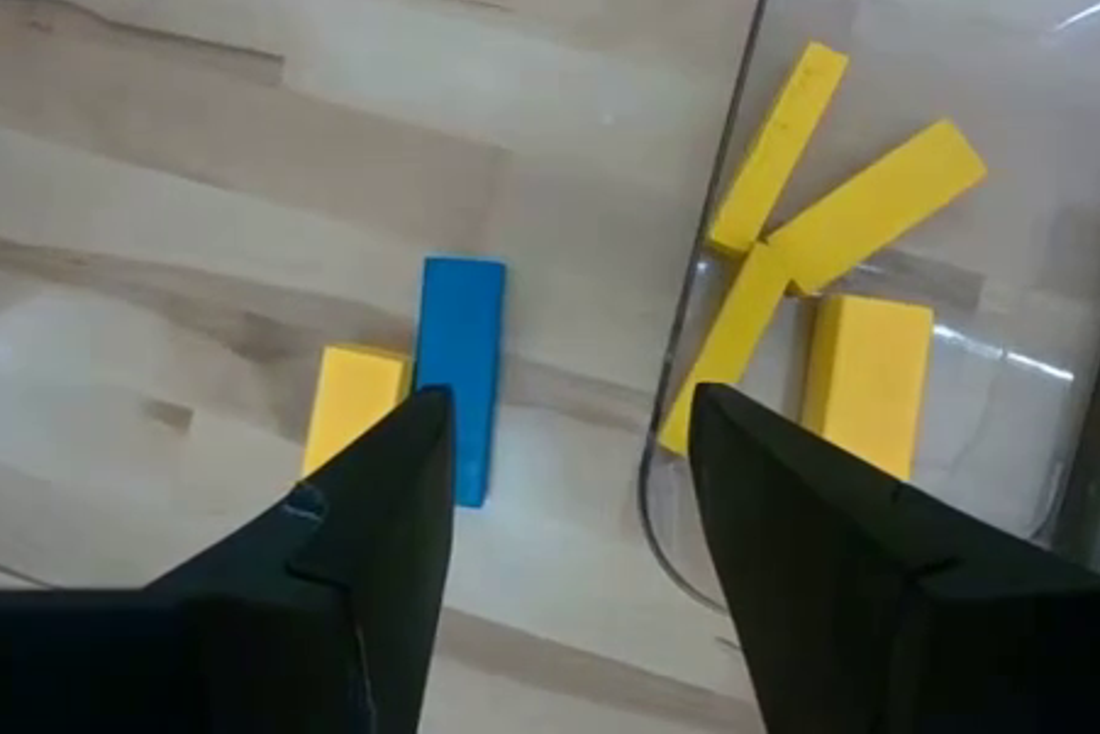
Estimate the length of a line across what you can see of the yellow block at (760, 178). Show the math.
Actual size ~ 7.8 cm
Edge pixels: (722, 252), (829, 49)
Apparent size = sqrt((829 - 722)**2 + (252 - 49)**2) = 229 px
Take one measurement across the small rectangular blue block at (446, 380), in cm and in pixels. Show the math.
Actual size ~ 3.0 cm
Edge pixels: (416, 379), (496, 384)
Apparent size = sqrt((496 - 416)**2 + (384 - 379)**2) = 80 px
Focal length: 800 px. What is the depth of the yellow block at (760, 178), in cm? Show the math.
Distance = focal length * actual size / apparent size = 800 * 7.8 / 229 = 27.2 cm
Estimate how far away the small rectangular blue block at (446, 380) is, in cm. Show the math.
Distance = focal length * actual size / apparent size = 800 * 3.0 / 80 = 30.0 cm
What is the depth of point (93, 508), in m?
0.319
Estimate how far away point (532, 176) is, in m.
0.305
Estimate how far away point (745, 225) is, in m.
0.270
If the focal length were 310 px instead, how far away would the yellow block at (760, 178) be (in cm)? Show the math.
Distance = focal length * actual size / apparent size = 310 * 7.8 / 229 = 10.6 cm
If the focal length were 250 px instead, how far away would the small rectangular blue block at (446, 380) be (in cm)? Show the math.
Distance = focal length * actual size / apparent size = 250 * 3.0 / 80 = 9.4 cm
